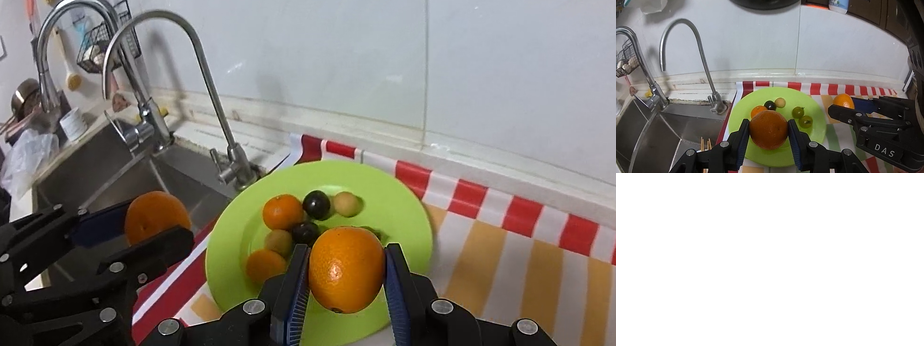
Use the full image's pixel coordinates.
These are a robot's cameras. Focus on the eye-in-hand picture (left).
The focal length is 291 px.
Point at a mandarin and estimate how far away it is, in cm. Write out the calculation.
Location: (282, 211)
Opposite edges: (262, 212), (304, 212)
Size in pixels = 304 - 262 = 42 px
Real size: about 4.2 cm
Depth = focal length * real size / size in pixels = 291 * 4.2 / 42 = 29.1 cm
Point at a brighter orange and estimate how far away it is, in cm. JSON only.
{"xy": [346, 262], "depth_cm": 9.8}
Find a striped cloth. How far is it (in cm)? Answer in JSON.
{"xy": [554, 274], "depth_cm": 21.7}
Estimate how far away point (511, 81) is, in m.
0.22
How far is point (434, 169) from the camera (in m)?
0.31
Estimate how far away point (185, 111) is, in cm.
54.1
